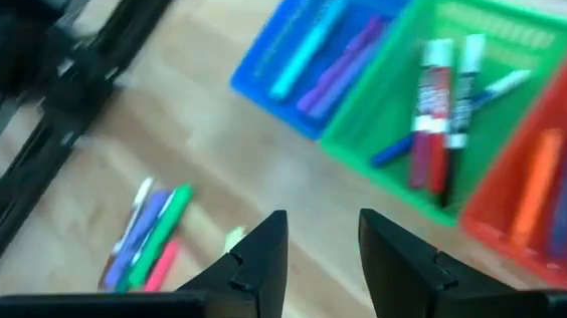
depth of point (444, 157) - 0.24 m
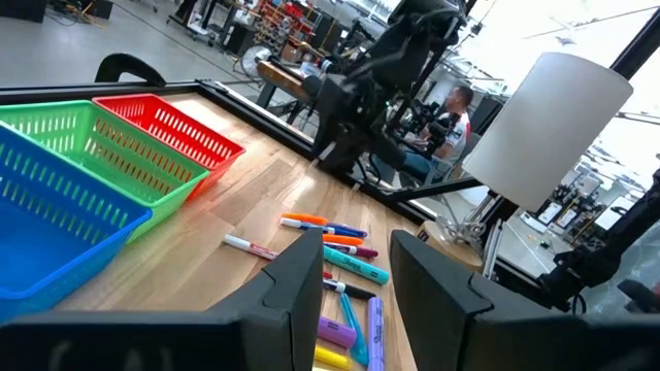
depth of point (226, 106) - 0.76 m
